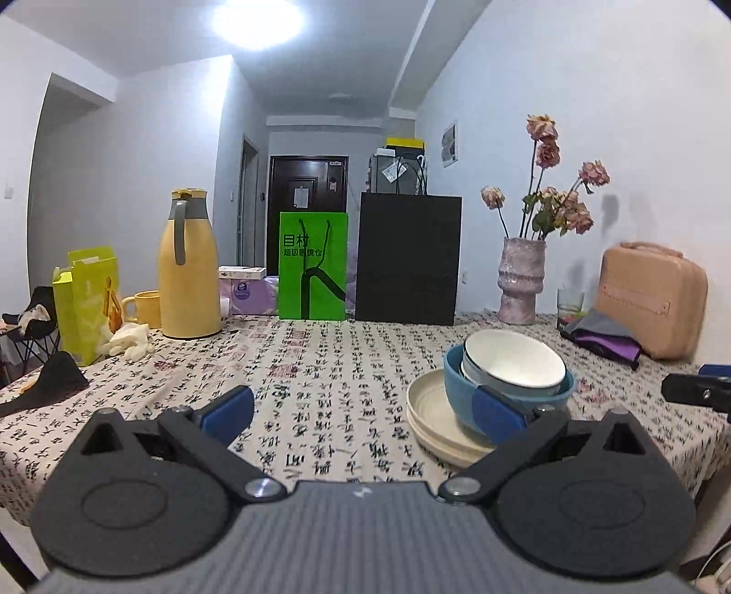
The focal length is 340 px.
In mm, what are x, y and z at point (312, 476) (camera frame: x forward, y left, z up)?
(290, 48, -162)

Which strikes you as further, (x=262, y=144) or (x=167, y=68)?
(x=262, y=144)

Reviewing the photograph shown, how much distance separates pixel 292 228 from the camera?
0.832 metres

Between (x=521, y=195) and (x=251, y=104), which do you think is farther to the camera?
(x=251, y=104)

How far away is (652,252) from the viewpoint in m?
0.590

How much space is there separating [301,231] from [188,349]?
40.3 cm

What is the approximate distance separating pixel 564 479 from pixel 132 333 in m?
0.702

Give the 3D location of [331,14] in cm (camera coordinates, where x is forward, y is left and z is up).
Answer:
(199.4, 26.1, 232.1)

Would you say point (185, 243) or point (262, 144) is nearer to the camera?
point (185, 243)

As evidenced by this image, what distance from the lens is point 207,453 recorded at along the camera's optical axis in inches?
2.68

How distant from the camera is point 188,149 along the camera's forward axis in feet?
8.622

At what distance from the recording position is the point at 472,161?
210.6 centimetres

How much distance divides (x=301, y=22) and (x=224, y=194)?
5.944ft

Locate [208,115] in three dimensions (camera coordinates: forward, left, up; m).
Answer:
(2.591, 1.447, 1.756)

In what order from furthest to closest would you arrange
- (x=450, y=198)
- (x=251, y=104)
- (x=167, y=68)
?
(x=251, y=104), (x=167, y=68), (x=450, y=198)

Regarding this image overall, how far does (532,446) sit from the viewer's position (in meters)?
0.072

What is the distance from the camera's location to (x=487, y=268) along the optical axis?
6.340 feet

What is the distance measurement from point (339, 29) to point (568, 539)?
3256mm

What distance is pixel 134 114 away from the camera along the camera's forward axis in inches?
96.93

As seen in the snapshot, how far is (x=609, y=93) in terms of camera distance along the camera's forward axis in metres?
0.753

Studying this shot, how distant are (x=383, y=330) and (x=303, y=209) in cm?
462.6

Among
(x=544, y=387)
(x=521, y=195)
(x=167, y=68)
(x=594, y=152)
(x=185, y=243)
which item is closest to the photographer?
(x=544, y=387)

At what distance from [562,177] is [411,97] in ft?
9.513
